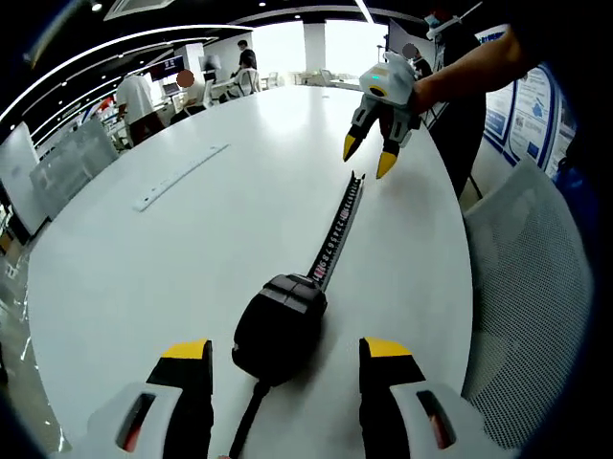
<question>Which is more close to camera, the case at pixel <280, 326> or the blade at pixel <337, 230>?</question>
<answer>Going with the case.</answer>
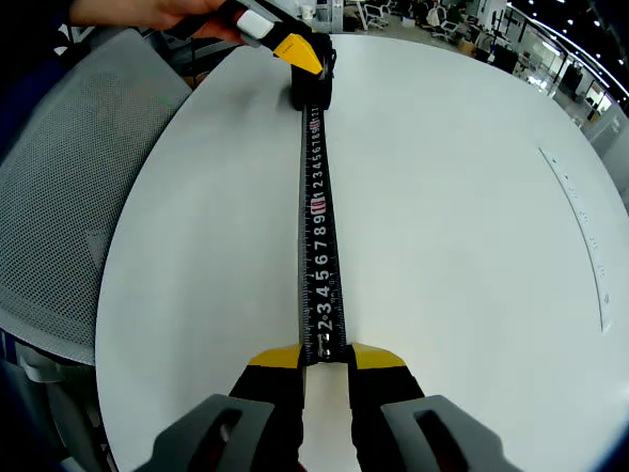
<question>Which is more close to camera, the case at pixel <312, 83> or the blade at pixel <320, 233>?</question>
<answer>Going with the blade.</answer>
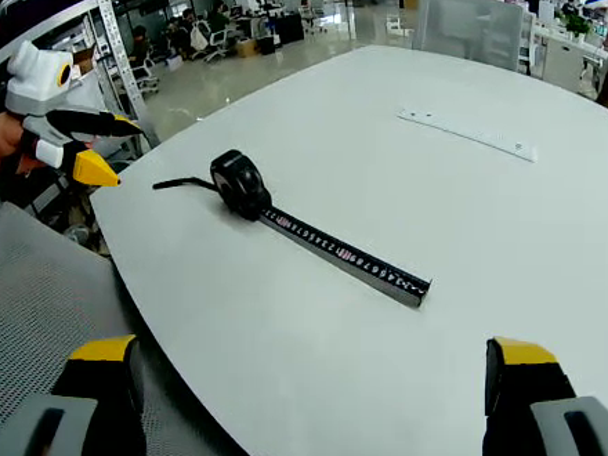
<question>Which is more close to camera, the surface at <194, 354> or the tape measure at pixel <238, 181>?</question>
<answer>Going with the surface at <194, 354>.</answer>
